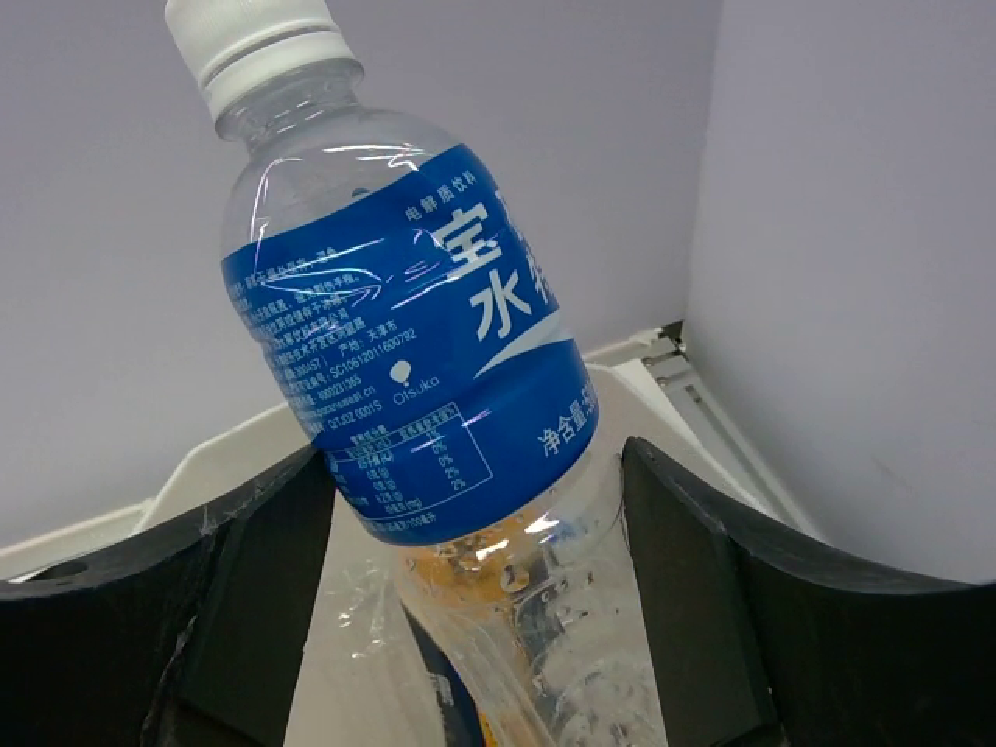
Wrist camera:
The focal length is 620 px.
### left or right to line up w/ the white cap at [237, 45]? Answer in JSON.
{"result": "left"}

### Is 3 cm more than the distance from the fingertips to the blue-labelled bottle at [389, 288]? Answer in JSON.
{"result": false}

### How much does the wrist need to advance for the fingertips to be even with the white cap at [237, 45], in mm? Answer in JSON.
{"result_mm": 44}

